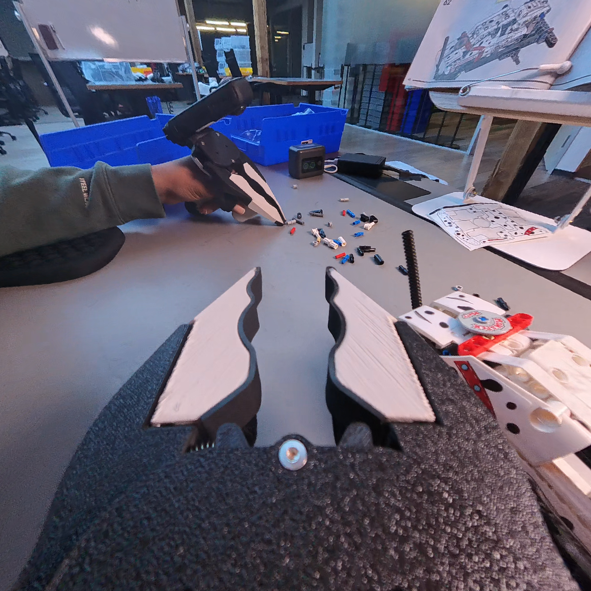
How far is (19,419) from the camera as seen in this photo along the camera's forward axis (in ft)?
0.58

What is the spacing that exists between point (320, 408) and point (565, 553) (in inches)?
5.10

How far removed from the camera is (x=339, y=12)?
172.24 inches

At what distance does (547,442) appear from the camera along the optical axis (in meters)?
0.10

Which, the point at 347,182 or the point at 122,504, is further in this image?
the point at 347,182

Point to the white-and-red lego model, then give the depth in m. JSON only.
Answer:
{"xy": [499, 361], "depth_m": 0.119}

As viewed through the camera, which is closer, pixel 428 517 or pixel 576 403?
pixel 428 517

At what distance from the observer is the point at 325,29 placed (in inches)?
185.96

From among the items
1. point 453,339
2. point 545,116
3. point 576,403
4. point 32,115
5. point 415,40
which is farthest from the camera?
point 32,115

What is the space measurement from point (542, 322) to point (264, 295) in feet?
0.93

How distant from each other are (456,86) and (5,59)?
5996mm

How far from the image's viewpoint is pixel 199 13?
4753 millimetres

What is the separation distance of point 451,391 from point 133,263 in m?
0.36

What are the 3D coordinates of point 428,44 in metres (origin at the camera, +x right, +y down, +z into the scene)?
(0.194, -0.366, 0.361)

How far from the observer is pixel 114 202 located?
0.33 m

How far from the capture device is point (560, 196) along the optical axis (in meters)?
2.29

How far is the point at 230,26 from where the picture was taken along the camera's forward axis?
495.1 centimetres

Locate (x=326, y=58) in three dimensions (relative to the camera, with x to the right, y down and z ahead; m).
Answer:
(0.622, -4.718, 4.939)
